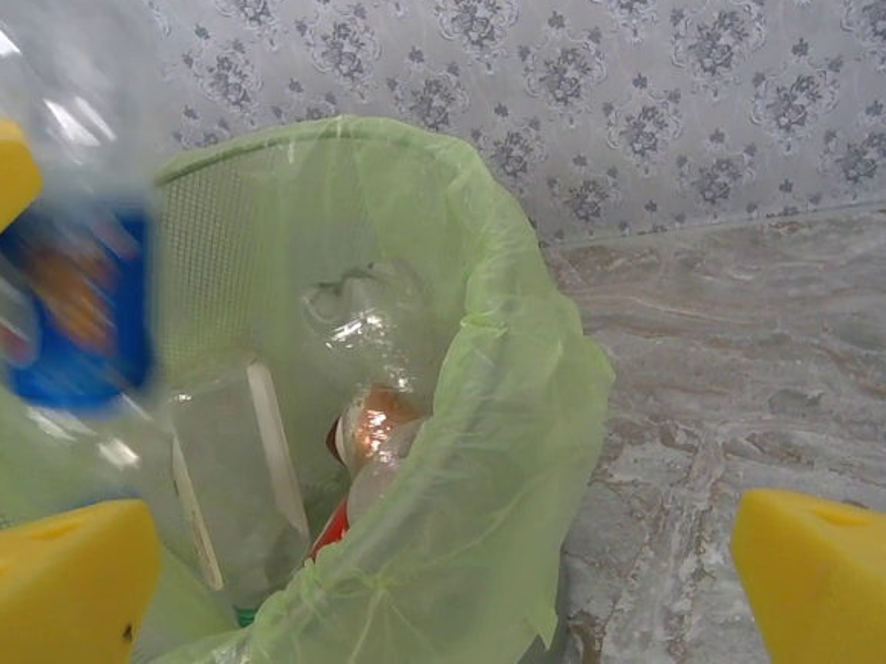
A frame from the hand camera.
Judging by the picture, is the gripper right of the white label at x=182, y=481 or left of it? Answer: right
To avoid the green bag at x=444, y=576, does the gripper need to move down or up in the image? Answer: up
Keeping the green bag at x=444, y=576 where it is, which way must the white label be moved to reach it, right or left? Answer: right
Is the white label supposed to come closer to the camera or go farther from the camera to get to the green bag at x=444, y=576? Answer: closer
